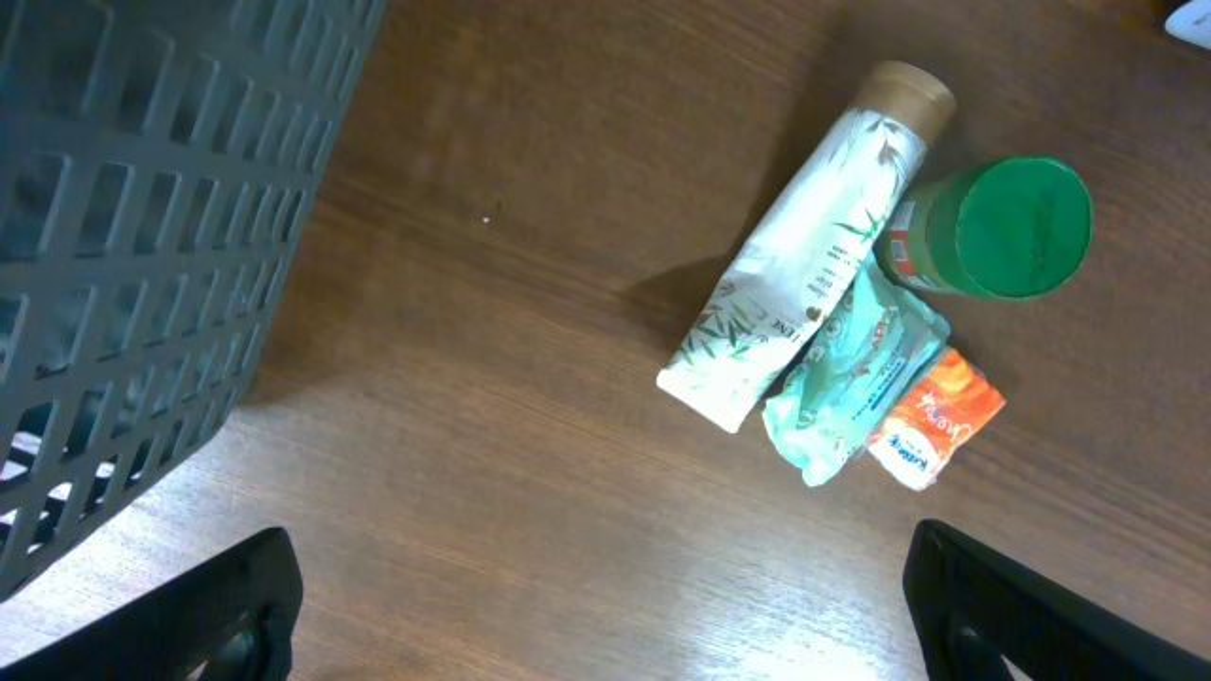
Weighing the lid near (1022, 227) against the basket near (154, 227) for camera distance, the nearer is the basket.
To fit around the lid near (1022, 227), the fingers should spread 65 mm.
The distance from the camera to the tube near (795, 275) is 329 mm.
